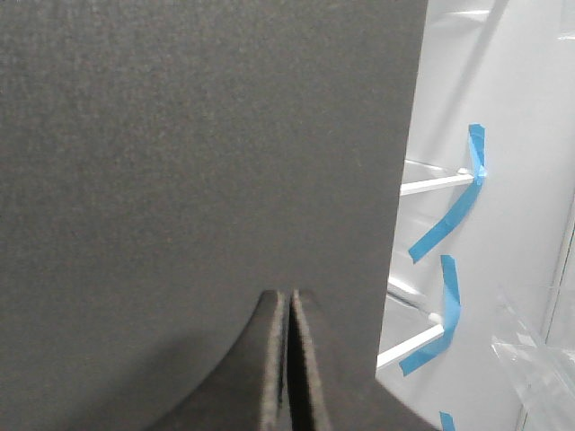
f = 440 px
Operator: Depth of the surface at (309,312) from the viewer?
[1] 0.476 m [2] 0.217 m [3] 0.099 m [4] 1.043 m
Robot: 3
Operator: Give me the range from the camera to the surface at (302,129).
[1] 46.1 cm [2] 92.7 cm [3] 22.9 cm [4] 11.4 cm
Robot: 3
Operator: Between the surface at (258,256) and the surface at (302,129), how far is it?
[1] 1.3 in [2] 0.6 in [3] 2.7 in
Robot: 3
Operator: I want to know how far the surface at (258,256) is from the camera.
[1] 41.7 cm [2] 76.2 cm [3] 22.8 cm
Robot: 3
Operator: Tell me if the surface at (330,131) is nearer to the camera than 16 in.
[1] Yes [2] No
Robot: 1
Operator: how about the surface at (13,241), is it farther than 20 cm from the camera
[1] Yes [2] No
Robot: 2
